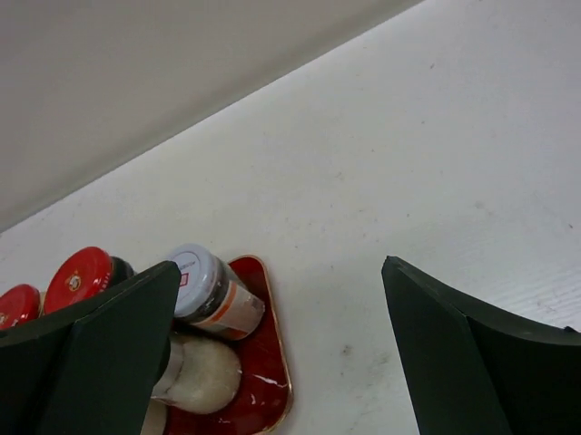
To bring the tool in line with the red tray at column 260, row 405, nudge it left.
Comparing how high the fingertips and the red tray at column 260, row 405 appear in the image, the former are higher.
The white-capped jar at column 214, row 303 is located 6.2 inches from the end effector's fingertips.
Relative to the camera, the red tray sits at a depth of 12.0 inches.
